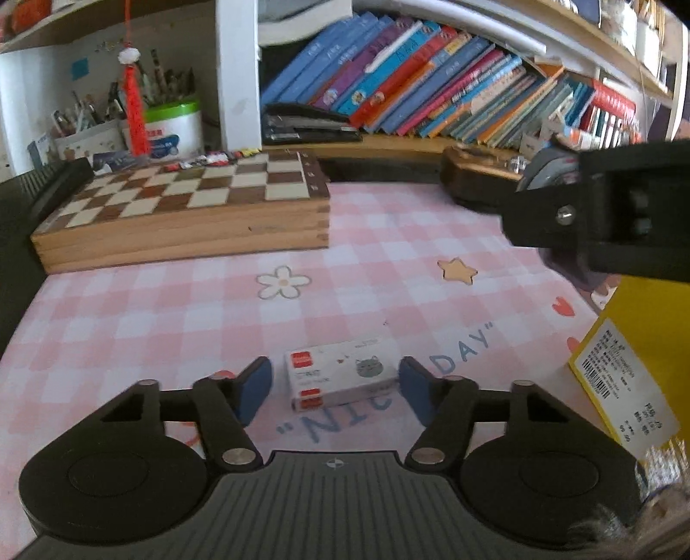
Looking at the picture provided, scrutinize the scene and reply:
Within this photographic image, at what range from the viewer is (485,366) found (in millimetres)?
178

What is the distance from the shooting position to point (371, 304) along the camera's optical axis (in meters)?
0.217

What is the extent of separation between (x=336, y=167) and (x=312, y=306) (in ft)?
0.827

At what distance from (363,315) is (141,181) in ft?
0.832

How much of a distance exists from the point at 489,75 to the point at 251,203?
434mm

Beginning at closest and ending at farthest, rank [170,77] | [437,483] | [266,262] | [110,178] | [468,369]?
[437,483] < [468,369] < [266,262] < [110,178] < [170,77]

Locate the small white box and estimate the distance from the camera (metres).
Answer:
(343, 378), 0.154 metres

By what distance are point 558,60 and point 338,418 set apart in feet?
2.536

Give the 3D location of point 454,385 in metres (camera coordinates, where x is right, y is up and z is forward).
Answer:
(0.038, -0.031, 0.092)

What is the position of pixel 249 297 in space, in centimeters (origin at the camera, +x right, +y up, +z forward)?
(-5.7, -0.8, 21.7)

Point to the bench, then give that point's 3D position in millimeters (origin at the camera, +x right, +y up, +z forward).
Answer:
[173, 310], at (-110, -17, 203)

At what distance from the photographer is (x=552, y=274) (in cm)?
25.6

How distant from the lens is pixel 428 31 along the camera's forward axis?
335 mm

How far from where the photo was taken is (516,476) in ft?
0.158

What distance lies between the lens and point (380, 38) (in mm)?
340

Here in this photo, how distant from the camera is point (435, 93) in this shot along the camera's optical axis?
39.9 centimetres

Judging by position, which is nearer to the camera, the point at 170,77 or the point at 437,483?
the point at 437,483

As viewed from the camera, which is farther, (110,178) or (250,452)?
(110,178)

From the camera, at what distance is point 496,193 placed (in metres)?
0.320
